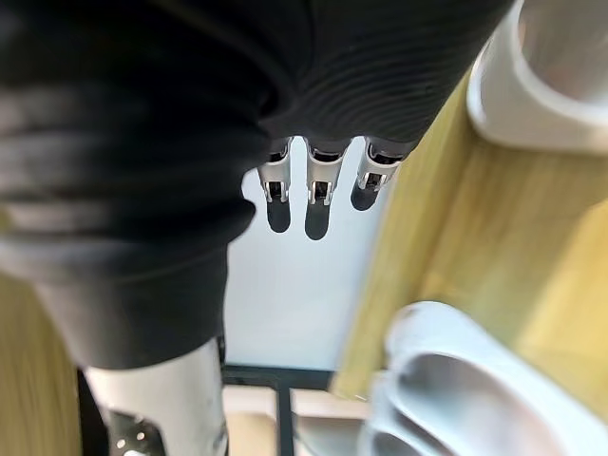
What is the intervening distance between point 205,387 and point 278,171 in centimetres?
10.0

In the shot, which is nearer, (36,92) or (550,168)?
(36,92)

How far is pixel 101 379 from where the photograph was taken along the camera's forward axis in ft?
0.183

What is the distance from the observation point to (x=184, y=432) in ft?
0.206

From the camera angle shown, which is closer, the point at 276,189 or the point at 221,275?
the point at 221,275

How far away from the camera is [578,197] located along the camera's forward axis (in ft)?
0.611

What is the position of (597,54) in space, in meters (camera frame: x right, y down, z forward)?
(0.167, -0.104, 0.152)

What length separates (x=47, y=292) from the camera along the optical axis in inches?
1.95

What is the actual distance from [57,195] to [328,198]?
127 millimetres

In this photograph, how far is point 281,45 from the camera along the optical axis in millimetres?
46

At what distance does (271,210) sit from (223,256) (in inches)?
3.90

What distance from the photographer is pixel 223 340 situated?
7.4 centimetres

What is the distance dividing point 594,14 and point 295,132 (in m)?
0.202

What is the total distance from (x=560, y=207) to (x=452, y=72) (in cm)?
20.0

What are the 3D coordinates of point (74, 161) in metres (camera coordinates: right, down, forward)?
(-0.032, -0.011, 0.041)

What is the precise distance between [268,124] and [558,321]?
0.237m

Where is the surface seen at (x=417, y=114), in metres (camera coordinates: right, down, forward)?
(0.032, -0.033, 0.075)

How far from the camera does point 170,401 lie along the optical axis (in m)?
0.059

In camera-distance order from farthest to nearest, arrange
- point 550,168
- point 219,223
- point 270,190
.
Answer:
point 550,168 → point 270,190 → point 219,223

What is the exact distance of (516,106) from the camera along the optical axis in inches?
7.62

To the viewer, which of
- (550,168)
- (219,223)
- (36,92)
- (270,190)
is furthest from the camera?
(550,168)

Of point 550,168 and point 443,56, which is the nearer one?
point 443,56

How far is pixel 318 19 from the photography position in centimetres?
4.4
